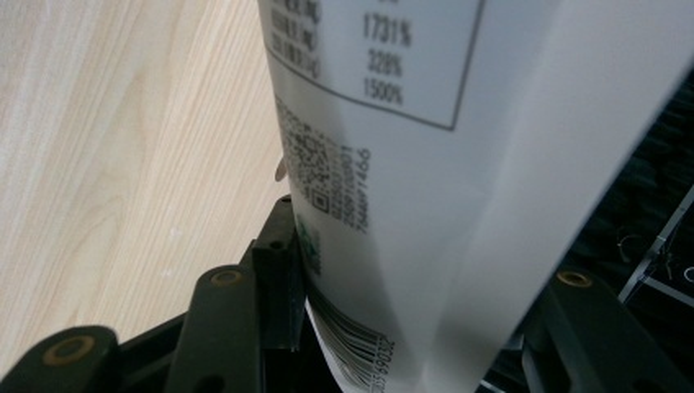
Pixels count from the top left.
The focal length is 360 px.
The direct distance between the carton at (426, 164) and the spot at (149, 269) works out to 28.8 cm.
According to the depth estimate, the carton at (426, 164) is 5.2 cm from the camera.
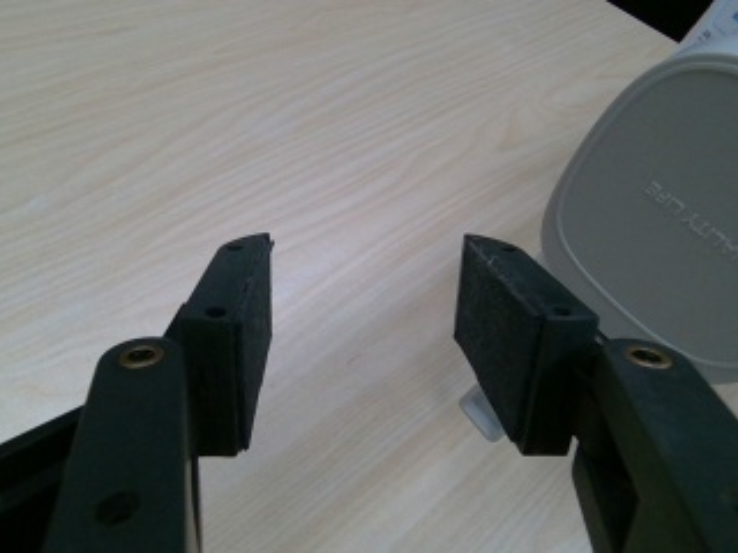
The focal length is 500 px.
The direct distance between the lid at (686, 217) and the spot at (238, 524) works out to 18.6 cm.
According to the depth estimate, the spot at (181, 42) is 36.3 cm from the camera.
